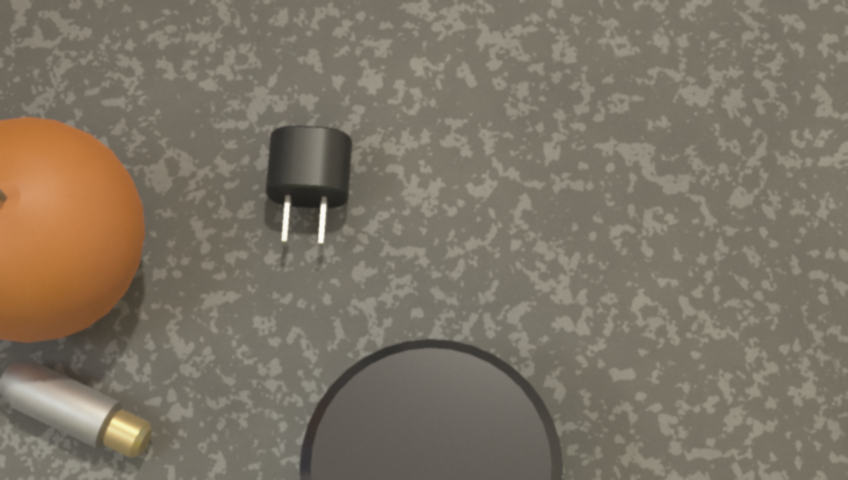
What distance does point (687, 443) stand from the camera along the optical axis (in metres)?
0.54

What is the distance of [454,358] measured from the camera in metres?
0.51

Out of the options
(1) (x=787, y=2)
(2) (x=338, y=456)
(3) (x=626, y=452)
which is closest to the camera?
(2) (x=338, y=456)

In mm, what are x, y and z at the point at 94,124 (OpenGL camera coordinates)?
(-120, 42, -576)

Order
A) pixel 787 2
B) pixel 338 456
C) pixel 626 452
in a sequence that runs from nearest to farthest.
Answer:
1. pixel 338 456
2. pixel 626 452
3. pixel 787 2

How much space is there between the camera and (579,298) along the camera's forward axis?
555 mm

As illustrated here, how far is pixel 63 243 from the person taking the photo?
0.50 m

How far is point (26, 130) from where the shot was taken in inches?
20.10

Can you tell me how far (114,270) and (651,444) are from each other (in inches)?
7.49

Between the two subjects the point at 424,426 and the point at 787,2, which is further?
the point at 787,2

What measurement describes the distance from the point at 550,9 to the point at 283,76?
4.02 inches

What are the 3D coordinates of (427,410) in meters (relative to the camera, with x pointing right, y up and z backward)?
(0.001, -0.055, -0.509)

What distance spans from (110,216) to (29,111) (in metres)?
0.09

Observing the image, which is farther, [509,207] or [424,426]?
[509,207]

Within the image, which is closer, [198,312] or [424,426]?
[424,426]

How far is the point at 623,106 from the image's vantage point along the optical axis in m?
0.57

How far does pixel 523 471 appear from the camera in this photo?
1.650 ft

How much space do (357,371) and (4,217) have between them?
122 mm

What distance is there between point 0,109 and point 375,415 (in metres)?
0.19

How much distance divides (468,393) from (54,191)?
0.15 metres

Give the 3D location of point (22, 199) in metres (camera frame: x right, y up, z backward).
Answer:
(-0.126, 0.013, -0.495)

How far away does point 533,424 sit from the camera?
0.51 metres

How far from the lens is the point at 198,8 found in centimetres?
58.9
